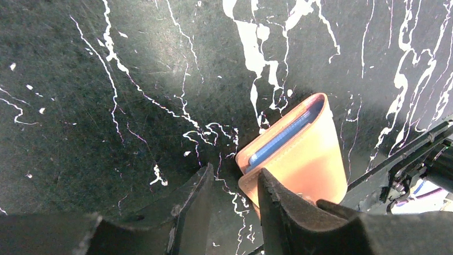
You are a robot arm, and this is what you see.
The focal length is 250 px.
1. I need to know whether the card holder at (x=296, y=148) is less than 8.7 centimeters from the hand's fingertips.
Yes.
